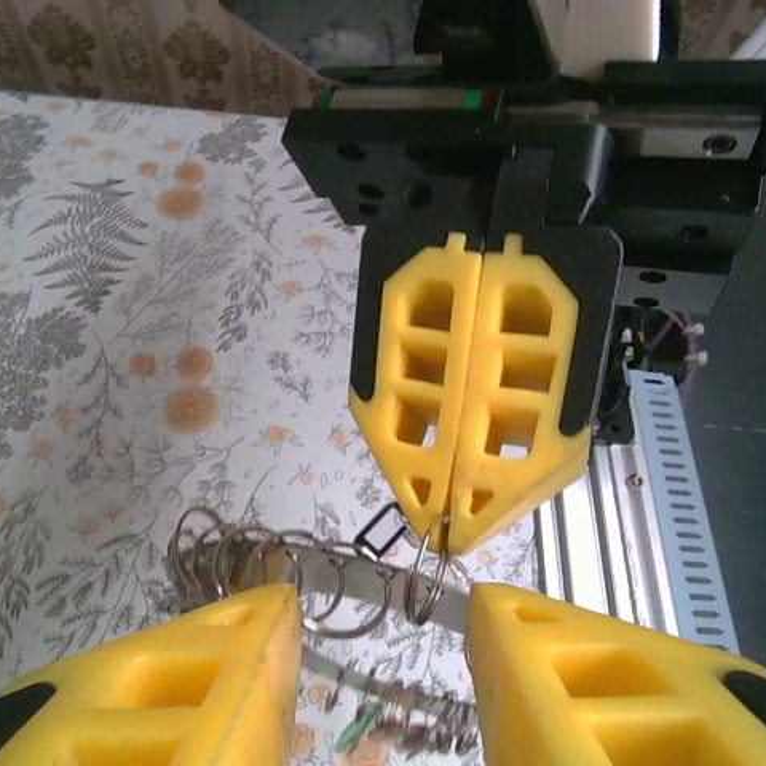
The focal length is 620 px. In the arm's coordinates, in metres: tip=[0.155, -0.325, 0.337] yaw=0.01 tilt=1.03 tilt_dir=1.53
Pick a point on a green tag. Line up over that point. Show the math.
Green tag: at (356, 728)
Going straight down, the gripper lands at: (347, 740)
Gap right in the picture ≈ 0.005 m
Gap up in the picture ≈ 0.006 m
Picture right, in the arm's axes = (cos(yaw), sin(yaw)) = (cos(0.01), sin(0.01)) = (1.000, 0.010)
Picture up, in the arm's axes = (-sin(yaw), cos(yaw)) = (-0.010, 1.000)
Move = gap right × picture right + gap up × picture up = 0.005 × (1.000, 0.010) + 0.006 × (-0.010, 1.000) = (0.005, 0.006) m
New position = tip + move = (0.155, -0.325) + (0.005, 0.006) = (0.160, -0.319) m
Distance to move = √(0.005² + 0.006²) = 0.008 m
Lined up to begin with (within 0.02 m)? 0.008 < 0.02, so yes
